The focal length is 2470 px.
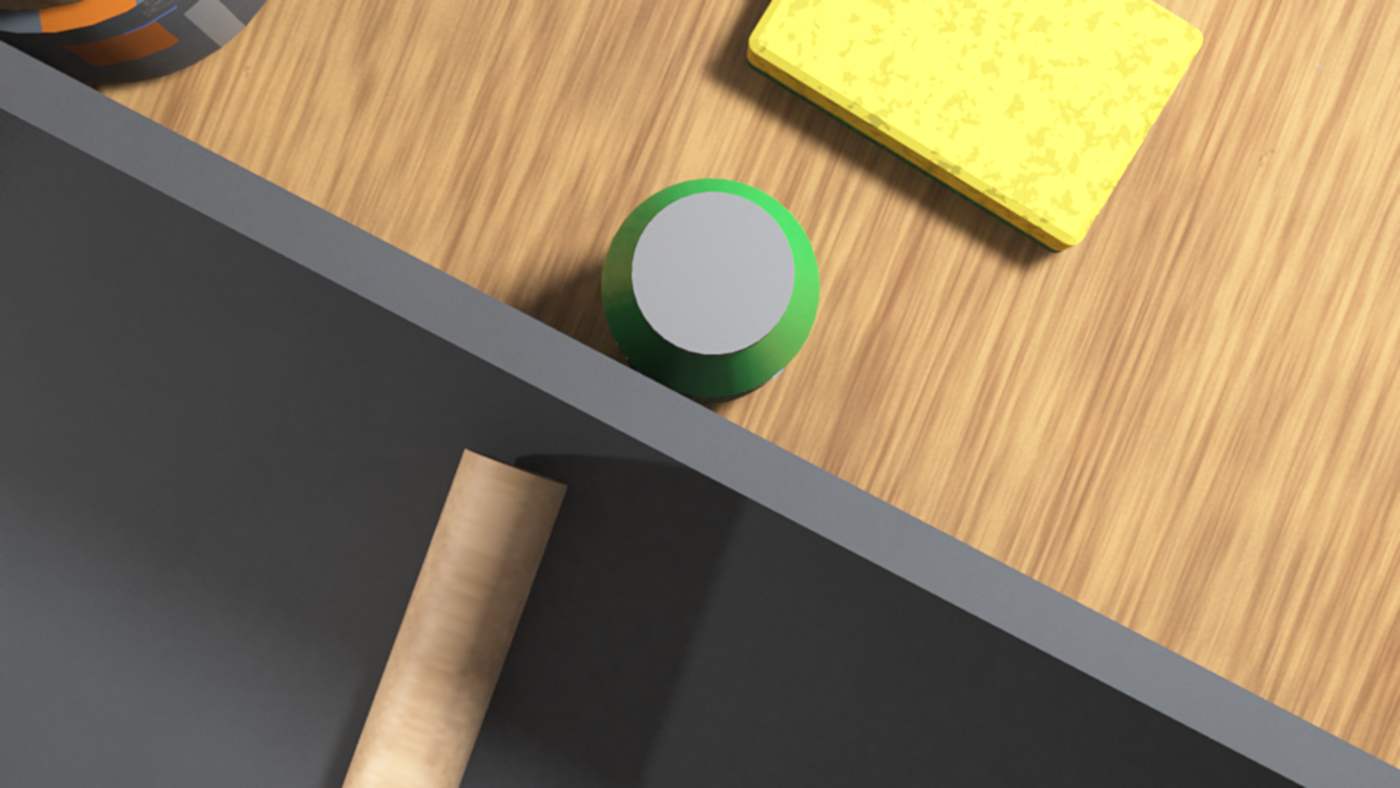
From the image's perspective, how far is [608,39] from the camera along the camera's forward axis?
586mm

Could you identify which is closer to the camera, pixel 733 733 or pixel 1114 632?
pixel 1114 632

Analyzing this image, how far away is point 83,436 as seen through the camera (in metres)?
0.58

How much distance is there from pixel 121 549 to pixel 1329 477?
28.5 centimetres

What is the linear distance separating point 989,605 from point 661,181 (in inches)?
7.88

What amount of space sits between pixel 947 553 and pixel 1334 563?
0.665 ft

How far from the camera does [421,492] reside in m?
0.58

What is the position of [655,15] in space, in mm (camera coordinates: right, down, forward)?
(-11, -90, 586)

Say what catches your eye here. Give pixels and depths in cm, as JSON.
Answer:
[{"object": "bottle", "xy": [710, 289], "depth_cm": 45.6}]

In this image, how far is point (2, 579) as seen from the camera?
579 millimetres

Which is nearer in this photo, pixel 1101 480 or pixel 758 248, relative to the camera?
pixel 758 248

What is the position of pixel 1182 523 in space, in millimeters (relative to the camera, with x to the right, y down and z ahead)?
(114, 31, 585)

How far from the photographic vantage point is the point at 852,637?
58.0 centimetres

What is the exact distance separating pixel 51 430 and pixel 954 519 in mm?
213

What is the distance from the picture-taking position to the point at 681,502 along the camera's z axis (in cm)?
58.1

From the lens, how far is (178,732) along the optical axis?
1.899 ft

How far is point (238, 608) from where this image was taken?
579mm

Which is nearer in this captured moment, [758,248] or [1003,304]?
[758,248]
